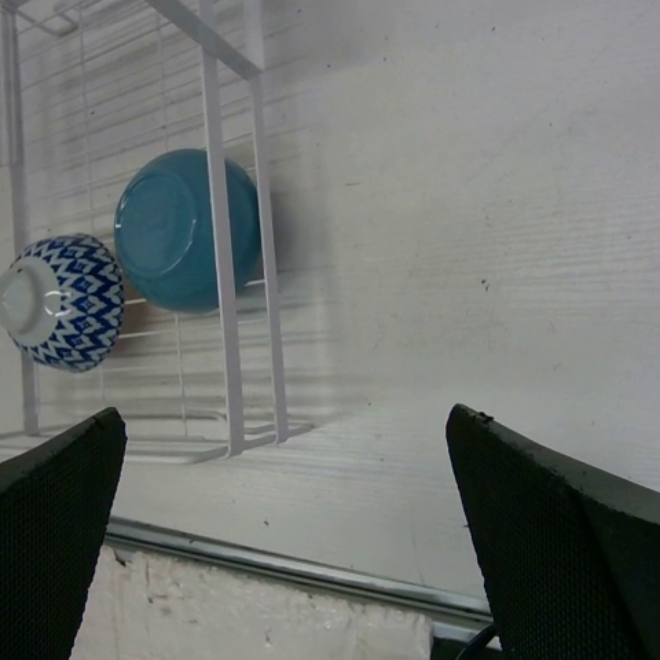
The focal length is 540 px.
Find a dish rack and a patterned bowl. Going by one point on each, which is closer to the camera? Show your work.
Dish rack: pixel (110, 83), depth ≈ 49.2 cm
Patterned bowl: pixel (58, 301), depth ≈ 39.2 cm
Comparison: 39.2 < 49.2
Answer: patterned bowl
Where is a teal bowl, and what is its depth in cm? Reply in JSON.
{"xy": [162, 213], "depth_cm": 34.3}
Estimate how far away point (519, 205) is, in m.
0.324
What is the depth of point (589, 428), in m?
0.306
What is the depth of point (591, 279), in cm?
30.6
